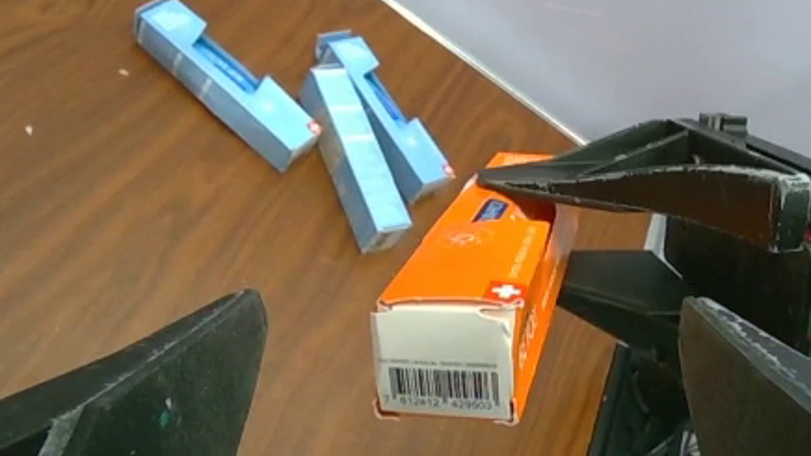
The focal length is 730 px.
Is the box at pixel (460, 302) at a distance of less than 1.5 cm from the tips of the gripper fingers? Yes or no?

no

